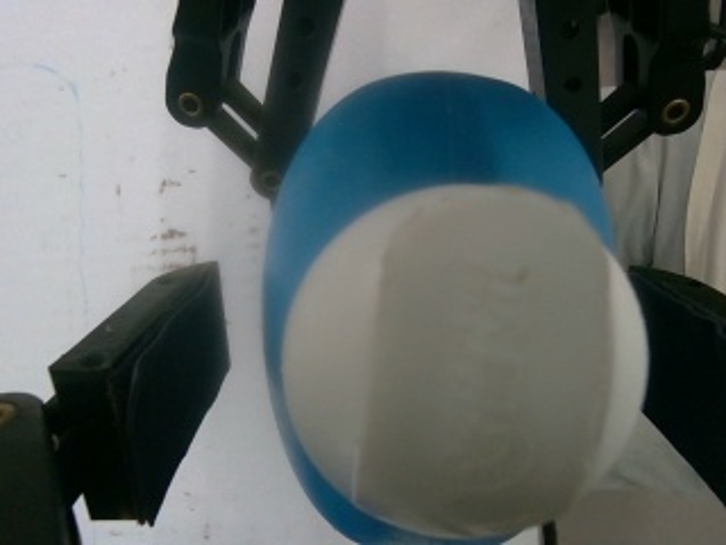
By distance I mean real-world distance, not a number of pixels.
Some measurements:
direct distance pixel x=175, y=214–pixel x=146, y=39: 11.9 cm
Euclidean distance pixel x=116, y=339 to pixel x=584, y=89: 9.0 cm
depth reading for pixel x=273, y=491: 32.8 cm
